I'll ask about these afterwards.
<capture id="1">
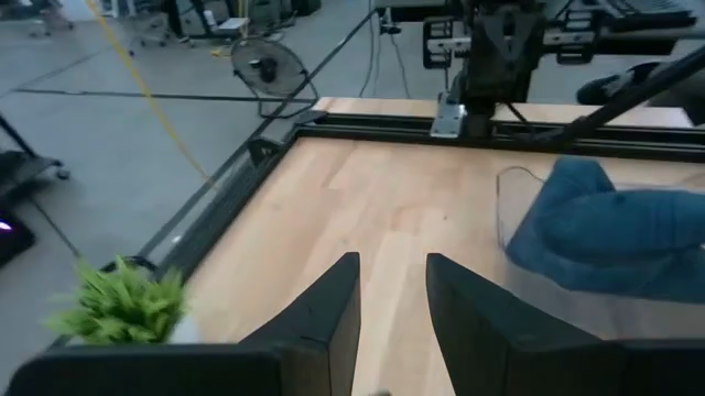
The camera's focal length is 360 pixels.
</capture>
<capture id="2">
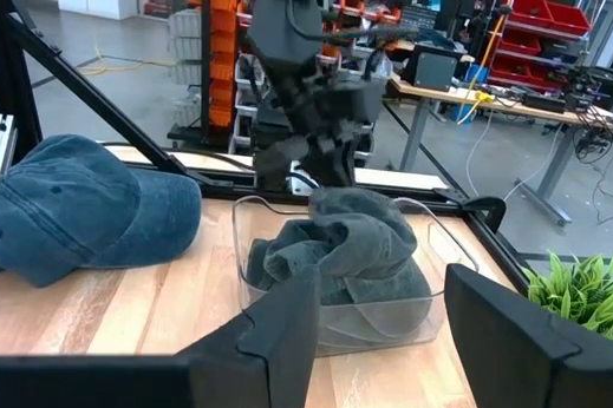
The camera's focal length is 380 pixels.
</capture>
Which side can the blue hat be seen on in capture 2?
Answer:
left
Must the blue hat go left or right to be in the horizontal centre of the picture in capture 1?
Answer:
left
